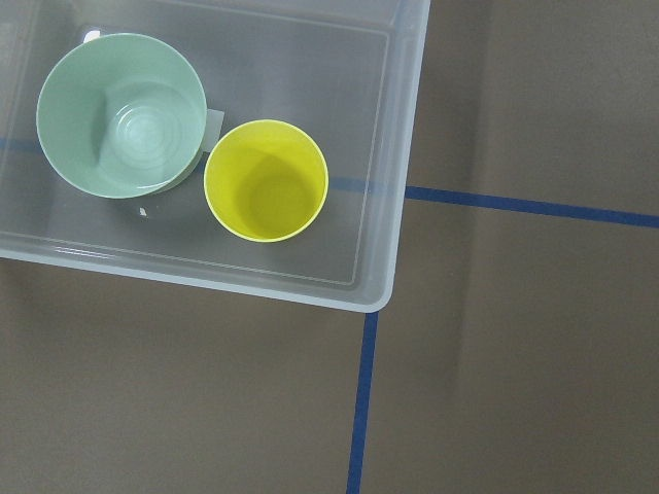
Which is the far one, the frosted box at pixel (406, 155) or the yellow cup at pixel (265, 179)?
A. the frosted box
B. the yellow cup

B.

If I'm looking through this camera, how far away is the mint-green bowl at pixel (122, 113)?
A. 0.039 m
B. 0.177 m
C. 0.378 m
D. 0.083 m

C.

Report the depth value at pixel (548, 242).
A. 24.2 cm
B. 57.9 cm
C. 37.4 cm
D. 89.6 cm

C.

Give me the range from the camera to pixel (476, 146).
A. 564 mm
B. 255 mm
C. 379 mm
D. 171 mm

C.

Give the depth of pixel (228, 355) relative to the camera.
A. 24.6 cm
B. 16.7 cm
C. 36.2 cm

C.

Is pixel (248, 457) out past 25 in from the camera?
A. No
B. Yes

A.

